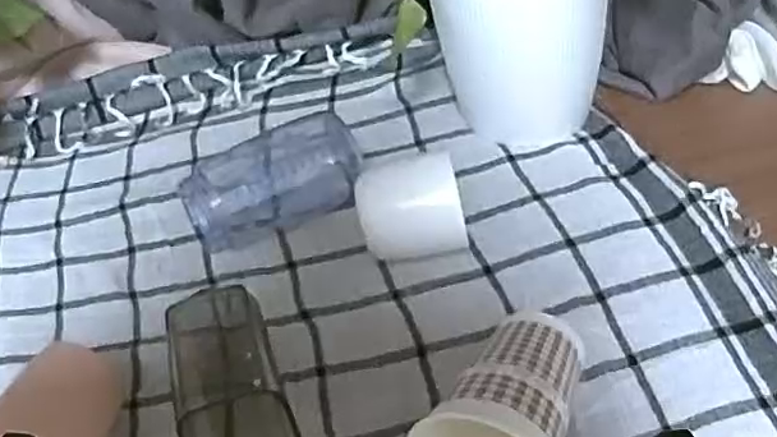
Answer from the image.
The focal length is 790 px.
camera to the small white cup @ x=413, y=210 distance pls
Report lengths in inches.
Approx. 19.2in
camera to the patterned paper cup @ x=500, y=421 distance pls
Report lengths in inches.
Approx. 13.0in
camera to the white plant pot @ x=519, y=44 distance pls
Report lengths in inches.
Approx. 21.2in
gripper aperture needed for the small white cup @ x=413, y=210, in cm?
Approx. 6.6cm
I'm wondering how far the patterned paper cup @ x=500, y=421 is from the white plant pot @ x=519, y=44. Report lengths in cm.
Approx. 30.4cm
